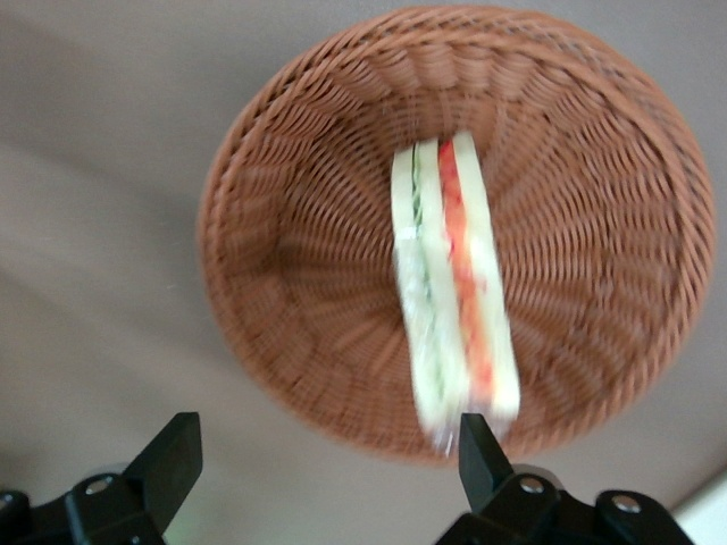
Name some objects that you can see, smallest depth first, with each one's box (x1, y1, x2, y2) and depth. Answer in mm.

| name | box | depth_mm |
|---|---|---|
| wrapped sandwich | [391, 133, 520, 454] | 219 |
| brown wicker basket | [199, 7, 715, 461] | 267 |

